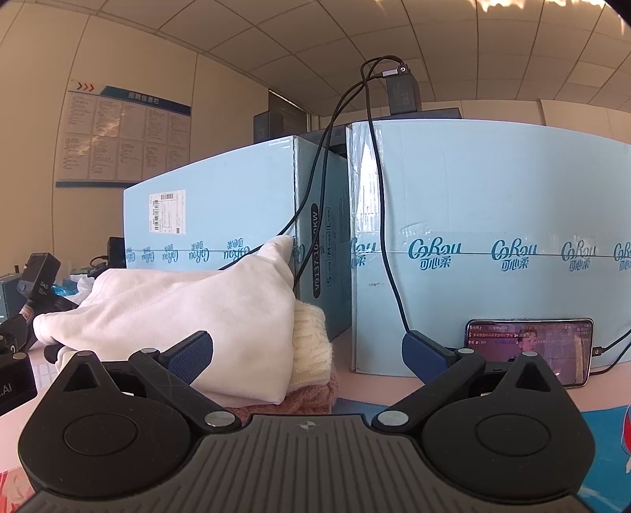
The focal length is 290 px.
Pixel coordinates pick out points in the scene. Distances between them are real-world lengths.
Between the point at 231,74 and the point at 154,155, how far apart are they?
135.9cm

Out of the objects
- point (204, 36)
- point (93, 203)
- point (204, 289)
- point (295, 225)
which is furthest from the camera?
point (204, 36)

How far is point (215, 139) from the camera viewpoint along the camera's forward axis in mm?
2543

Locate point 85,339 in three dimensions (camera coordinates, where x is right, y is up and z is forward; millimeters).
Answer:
(-170, -59, 177)

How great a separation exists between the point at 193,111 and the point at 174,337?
2.680 m

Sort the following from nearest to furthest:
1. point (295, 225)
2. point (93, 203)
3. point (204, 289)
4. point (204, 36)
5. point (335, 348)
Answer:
1. point (204, 289)
2. point (295, 225)
3. point (335, 348)
4. point (93, 203)
5. point (204, 36)

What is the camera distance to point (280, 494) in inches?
1.40

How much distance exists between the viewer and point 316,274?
1.233 ft

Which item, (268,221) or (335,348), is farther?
(335,348)

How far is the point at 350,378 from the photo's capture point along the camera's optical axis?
308mm

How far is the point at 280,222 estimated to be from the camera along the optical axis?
0.348 meters

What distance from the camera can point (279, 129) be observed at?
487 millimetres

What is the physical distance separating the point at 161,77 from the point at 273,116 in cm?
226.1

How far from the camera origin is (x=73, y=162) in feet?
4.660

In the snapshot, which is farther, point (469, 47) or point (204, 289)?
point (469, 47)

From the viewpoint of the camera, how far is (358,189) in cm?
29.4

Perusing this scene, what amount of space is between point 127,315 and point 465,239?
31.3 centimetres

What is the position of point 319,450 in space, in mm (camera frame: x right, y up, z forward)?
(3, -34, 46)

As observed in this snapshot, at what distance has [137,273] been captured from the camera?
0.285 m

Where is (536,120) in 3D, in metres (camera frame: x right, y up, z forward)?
(3.124, 1.927, 2.680)

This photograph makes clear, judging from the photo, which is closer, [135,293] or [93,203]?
[135,293]

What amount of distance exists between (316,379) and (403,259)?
0.154 m

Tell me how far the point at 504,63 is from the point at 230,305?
358.9cm
